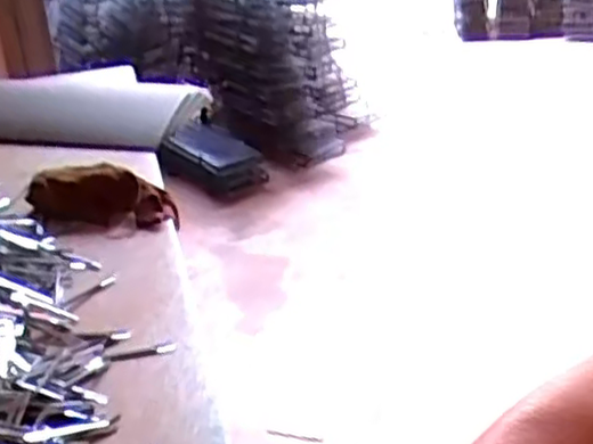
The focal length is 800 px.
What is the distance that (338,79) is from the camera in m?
2.165

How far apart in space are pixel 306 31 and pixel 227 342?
0.875 metres

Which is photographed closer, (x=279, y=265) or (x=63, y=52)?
(x=279, y=265)

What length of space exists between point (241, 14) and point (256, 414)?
957 mm

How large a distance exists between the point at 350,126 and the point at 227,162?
0.406 m

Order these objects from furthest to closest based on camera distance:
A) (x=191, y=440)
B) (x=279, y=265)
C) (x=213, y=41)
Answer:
(x=213, y=41) > (x=279, y=265) > (x=191, y=440)

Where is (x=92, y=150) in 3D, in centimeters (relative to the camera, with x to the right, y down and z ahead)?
(-25.6, -9.0, 100.4)

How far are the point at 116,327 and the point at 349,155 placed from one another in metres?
1.484

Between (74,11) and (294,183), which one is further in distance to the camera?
(74,11)

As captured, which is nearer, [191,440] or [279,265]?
[191,440]

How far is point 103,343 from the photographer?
2.301 ft

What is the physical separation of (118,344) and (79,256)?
0.164m

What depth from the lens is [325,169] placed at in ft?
6.985

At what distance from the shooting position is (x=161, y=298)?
0.749 meters

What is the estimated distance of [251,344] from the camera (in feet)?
5.233

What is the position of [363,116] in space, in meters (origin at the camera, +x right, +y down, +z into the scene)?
(0.193, -0.305, 2.311)

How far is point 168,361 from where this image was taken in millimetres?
683

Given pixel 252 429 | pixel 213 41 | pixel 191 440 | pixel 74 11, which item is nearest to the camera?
pixel 191 440

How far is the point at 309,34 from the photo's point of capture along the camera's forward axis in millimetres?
2068

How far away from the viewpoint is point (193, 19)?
200.2cm

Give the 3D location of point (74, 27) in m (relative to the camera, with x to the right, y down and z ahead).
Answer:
(-0.642, -0.563, 2.313)

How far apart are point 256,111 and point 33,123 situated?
3.006ft

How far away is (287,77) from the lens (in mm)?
2049
